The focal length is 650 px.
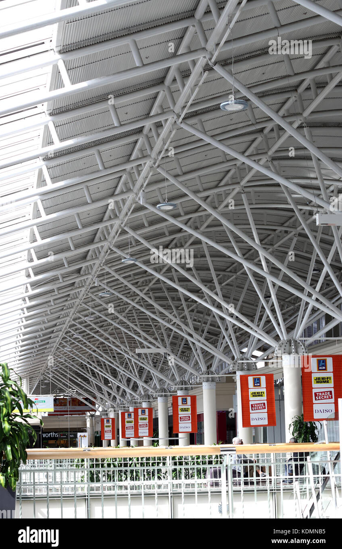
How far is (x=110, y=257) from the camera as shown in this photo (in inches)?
1090

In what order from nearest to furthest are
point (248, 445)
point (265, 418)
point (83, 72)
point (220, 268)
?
point (248, 445), point (83, 72), point (265, 418), point (220, 268)

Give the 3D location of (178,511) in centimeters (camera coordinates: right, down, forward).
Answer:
(18, 576, 1585)

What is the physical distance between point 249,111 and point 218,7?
634cm

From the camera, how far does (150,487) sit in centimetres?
2030

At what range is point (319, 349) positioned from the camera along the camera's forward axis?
1628 inches

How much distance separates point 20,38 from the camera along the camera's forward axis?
37.2ft

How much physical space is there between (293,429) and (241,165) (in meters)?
11.0

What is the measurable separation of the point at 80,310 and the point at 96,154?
29002 millimetres

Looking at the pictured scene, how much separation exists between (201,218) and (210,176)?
5361 millimetres

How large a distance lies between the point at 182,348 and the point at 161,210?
4375cm

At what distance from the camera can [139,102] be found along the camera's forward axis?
1541 centimetres

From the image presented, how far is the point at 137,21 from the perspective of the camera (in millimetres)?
11844

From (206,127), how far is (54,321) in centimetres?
2340

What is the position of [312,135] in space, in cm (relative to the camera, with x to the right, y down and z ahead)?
(456, -449, 2102)

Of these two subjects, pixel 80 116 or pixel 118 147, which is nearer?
pixel 80 116

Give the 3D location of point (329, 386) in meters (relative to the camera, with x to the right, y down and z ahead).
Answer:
(5.52, 3.89, 22.72)

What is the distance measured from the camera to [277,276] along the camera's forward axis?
40304mm

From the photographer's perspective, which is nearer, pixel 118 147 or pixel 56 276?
pixel 118 147

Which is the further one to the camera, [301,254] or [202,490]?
[301,254]

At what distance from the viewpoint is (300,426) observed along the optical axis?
25.9 metres

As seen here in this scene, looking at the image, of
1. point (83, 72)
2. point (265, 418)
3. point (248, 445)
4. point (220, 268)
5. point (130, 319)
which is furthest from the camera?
point (130, 319)

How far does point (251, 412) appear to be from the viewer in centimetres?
2530
